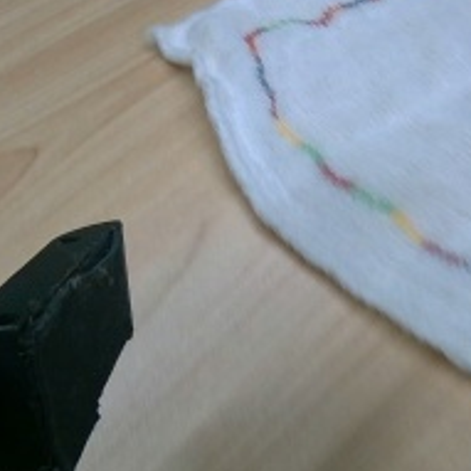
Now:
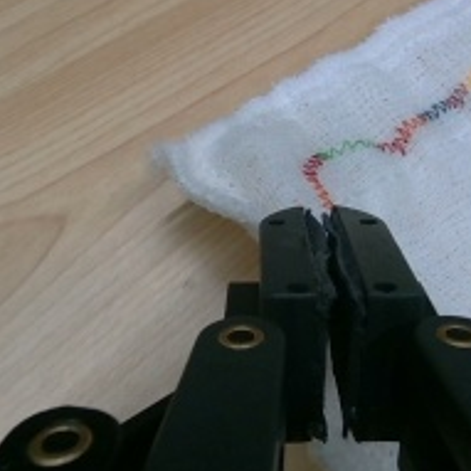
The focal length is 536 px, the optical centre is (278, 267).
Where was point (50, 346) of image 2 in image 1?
[28, 229]
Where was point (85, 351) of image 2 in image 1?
[53, 230]
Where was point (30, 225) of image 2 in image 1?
[12, 155]
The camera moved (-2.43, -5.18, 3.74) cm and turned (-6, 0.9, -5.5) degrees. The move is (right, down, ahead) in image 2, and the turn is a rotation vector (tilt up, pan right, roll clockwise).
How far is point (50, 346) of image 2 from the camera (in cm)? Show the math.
Same point in image 1: (28, 229)
Lens distortion: small
Without the rotation = (28, 229) rotated by (6, -0.9, 5.5) degrees = (21, 147)
Parallax in y = 147 - 346 = -199 px
Pixels from centre = 147 - 267 = -120 px
Depth = (focal length × move down - pixels from centre × move ahead) / parallax = (536 × (-5.18) - (-120) × 3.74) / (-199) = (-2776.48 - (-448.8)) / (-199) = -2327.68 / (-199) = 11.7 cm
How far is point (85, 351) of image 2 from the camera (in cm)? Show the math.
Same point in image 1: (53, 230)
Lens distortion: small
Without the rotation = (53, 230) rotated by (6, -0.9, 5.5) degrees = (47, 150)
Parallax in y = 150 - 351 = -201 px
Pixels from centre = 150 - 267 = -117 px
Depth = (focal length × move down - pixels from centre × move ahead) / parallax = (536 × (-5.18) - (-117) × 3.74) / (-201) = (-2776.48 - (-437.58)) / (-201) = -2338.9 / (-201) = 11.6 cm
